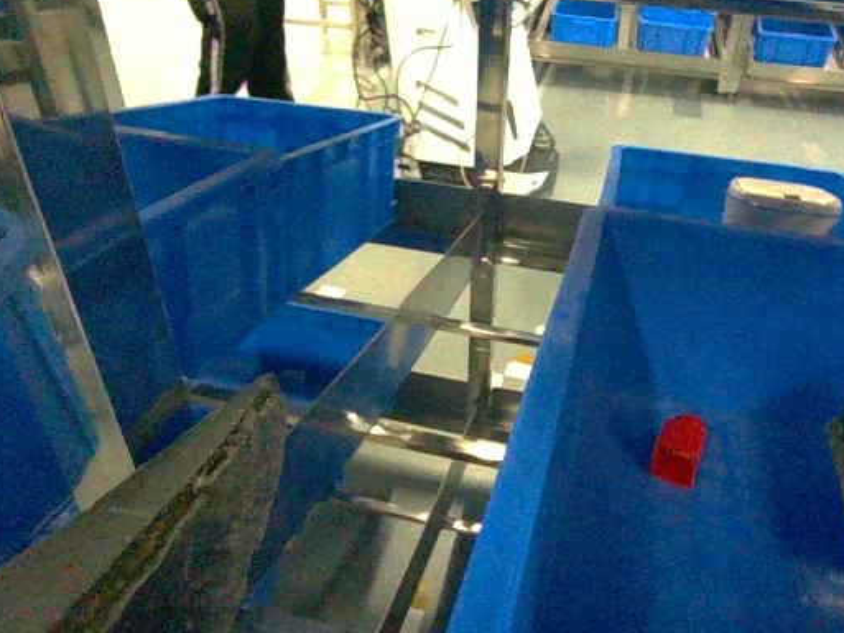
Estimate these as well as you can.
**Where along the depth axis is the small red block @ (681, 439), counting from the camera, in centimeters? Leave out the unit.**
49.2

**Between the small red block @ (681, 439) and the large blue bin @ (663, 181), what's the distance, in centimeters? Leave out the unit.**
51.8

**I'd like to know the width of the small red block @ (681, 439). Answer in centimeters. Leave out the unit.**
3.3

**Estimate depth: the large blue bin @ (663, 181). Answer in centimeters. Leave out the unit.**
93.8

